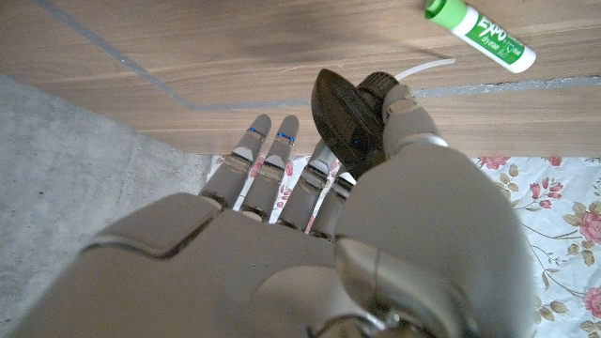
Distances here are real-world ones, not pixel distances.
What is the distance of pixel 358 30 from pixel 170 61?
20.9 cm

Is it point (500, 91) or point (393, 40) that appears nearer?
point (393, 40)

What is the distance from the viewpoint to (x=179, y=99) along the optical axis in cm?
31.9

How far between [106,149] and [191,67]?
0.323m

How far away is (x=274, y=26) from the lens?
0.186m

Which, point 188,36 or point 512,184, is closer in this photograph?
point 188,36

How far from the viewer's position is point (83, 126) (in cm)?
38.1

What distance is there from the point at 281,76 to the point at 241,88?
6.4cm

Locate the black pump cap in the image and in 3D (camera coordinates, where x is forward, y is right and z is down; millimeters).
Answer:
(346, 115), at (121, 25, -33)

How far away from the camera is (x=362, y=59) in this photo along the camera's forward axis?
21.6 cm

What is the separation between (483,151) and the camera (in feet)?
1.408

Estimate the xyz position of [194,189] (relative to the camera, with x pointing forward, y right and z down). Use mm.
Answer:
(650, -341, 37)

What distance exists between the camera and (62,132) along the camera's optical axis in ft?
1.167

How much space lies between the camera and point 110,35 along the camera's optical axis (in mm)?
209

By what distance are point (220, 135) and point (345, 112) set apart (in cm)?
39.4

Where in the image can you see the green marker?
(478, 26)

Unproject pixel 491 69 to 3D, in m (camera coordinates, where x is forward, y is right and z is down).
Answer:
(0.214, 0.192, -0.102)

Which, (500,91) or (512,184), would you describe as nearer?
(500,91)

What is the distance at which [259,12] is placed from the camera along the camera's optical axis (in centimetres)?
17.4
